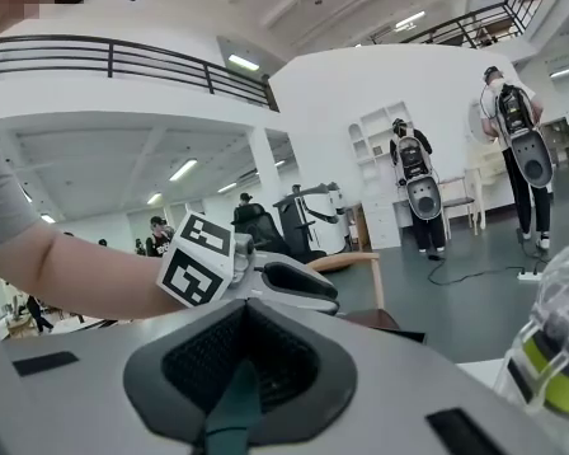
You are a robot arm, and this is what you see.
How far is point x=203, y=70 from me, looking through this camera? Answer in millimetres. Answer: It's 2262 mm away.
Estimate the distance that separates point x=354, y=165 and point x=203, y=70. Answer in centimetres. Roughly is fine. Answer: I'd say 287 cm.
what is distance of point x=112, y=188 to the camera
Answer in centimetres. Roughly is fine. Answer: Approximately 336 cm.
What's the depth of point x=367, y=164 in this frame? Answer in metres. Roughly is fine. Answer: It's about 2.84 m away.
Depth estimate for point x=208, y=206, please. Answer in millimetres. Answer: Its depth is about 5830 mm.
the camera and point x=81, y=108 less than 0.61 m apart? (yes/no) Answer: no
